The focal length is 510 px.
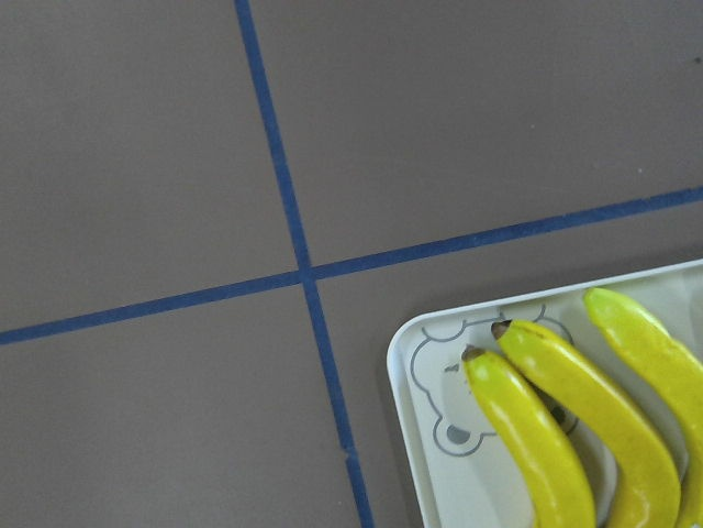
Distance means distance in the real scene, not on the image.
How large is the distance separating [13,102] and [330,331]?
0.281 m

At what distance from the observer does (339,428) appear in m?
0.373

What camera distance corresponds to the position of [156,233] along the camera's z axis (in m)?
0.368

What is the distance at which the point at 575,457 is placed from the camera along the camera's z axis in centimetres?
33.5

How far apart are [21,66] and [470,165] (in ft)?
1.069

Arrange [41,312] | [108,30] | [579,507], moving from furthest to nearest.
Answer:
1. [41,312]
2. [108,30]
3. [579,507]

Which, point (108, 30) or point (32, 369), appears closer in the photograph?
point (108, 30)

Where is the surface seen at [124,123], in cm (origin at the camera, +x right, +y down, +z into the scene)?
(-16.1, -10.1, 36.1)

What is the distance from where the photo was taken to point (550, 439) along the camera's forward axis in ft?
1.090

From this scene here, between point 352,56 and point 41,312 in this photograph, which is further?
point 41,312

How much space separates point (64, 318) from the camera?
0.380 m

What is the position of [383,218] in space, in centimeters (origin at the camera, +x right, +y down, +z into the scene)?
(2.2, -3.4, 35.6)

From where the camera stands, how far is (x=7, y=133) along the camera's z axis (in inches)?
14.50

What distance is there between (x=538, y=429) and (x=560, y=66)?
0.239m

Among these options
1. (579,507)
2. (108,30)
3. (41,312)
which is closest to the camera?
(579,507)

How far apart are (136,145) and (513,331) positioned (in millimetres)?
290

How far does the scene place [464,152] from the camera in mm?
347

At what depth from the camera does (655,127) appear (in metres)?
0.337

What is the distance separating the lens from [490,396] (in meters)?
0.335

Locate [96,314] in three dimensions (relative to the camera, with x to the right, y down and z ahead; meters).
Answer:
(-0.189, 0.035, 0.378)

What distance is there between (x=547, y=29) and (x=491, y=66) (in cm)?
4.3

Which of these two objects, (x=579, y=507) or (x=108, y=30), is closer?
(x=579, y=507)

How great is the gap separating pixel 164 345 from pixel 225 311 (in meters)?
0.054
